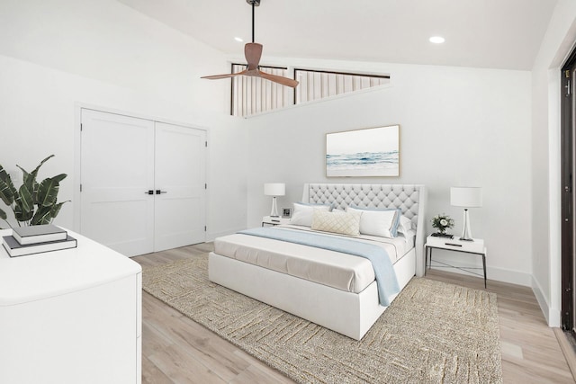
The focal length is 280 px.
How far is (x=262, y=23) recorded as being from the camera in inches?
142

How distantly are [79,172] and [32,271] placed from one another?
3268mm

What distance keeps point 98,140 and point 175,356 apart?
3.24 meters

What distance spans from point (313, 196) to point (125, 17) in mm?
3954

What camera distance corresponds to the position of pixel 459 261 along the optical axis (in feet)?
11.9

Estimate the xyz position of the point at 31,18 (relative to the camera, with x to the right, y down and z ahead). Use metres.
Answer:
(-3.13, -2.12, 3.46)

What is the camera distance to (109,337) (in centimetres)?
99

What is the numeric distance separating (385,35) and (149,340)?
3570 millimetres

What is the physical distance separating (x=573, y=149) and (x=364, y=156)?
2.39m

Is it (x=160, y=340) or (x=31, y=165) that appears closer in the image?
(x=160, y=340)

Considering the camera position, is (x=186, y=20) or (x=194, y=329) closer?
(x=194, y=329)

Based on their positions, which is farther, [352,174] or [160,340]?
[352,174]

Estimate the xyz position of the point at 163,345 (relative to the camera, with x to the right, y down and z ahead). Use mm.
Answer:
(-897, 1107, 2039)

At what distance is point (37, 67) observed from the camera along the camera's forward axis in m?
3.33

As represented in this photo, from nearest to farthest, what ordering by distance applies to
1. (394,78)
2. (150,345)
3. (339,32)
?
1. (150,345)
2. (339,32)
3. (394,78)

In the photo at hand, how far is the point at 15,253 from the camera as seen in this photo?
1.20 m

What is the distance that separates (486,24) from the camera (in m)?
2.31

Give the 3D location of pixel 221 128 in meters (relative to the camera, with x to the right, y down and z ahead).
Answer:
(-1.27, -1.23, 5.44)

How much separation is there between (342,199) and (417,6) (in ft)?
8.67

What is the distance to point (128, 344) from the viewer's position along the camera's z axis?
1040 millimetres

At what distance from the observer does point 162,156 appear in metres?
4.59

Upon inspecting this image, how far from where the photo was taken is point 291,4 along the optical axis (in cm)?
292

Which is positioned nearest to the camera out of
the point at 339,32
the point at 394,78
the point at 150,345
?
the point at 150,345
